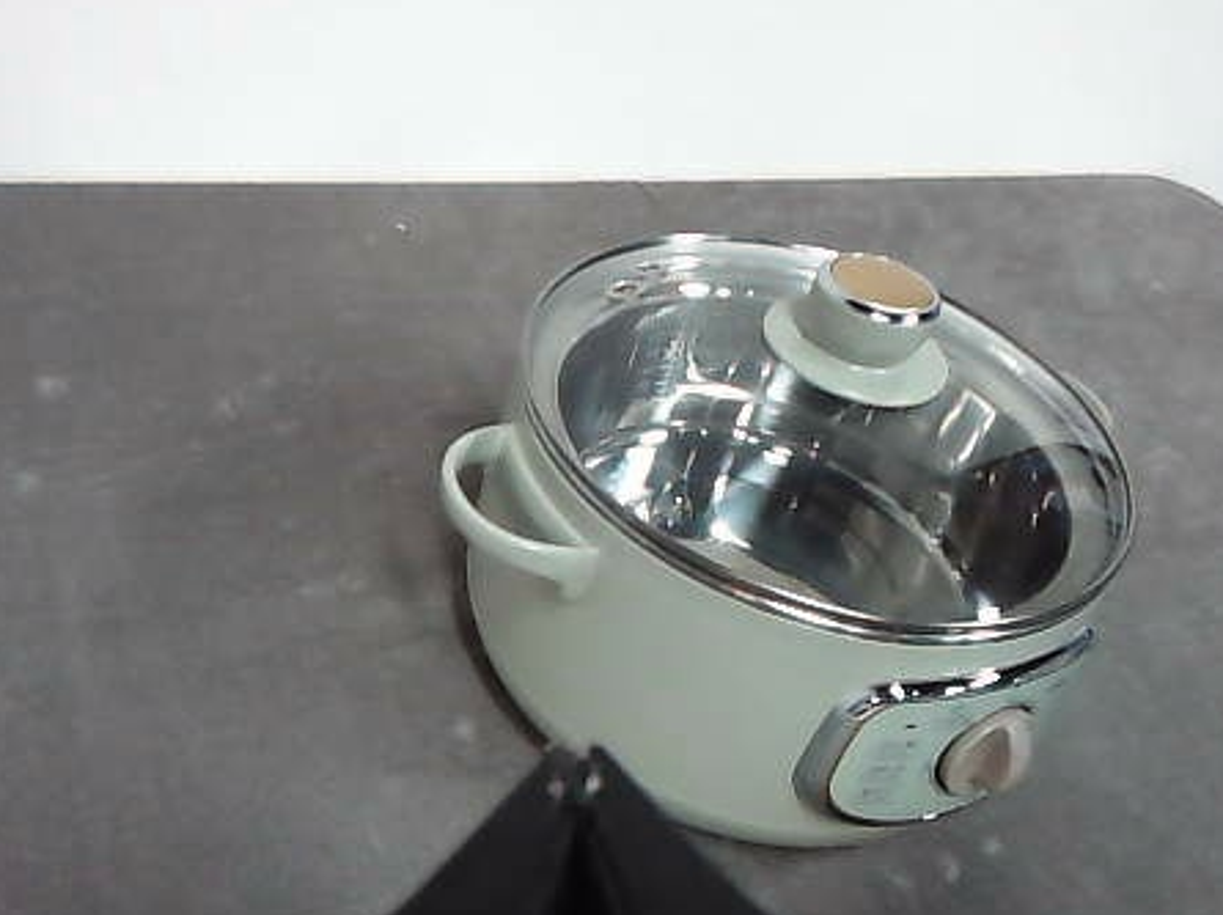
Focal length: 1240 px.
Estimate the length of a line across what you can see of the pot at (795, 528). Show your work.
Physical size ≈ 22.0 cm
Opposite edges: (520, 378), (1056, 701)
Size in pixels = √((1056 − 520)² + (701 − 378)²) = 626 px
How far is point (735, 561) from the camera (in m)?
0.579
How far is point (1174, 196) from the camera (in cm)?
108.7
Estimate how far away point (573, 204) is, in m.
0.848
